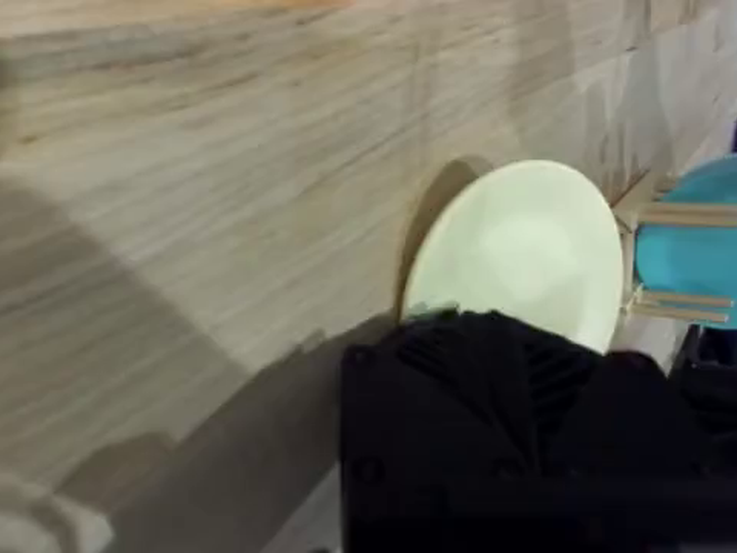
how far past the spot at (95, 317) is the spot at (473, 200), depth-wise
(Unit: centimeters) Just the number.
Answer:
10.1
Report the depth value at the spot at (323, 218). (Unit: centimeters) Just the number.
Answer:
16.0
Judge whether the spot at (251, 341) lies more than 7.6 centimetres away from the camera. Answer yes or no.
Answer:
Yes.
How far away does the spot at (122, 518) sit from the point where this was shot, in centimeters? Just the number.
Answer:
11.8
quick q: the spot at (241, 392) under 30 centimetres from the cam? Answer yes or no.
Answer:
Yes.
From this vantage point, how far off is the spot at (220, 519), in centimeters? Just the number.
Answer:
14.1
